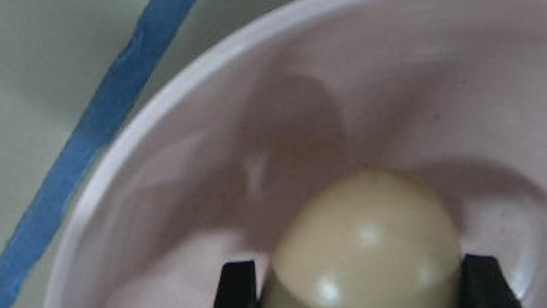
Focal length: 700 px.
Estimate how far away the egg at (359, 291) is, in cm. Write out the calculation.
Real span ≈ 4.2 cm
Edge pixels: (264, 291), (457, 291)
Span in the image = 457 − 264 = 193 px
Distance from the camera = focal length × real span ÷ span in the image = 700 × 4.2 ÷ 193 = 15.2 cm
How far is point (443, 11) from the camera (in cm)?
15.5
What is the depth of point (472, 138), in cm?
17.4
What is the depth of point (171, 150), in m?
0.151
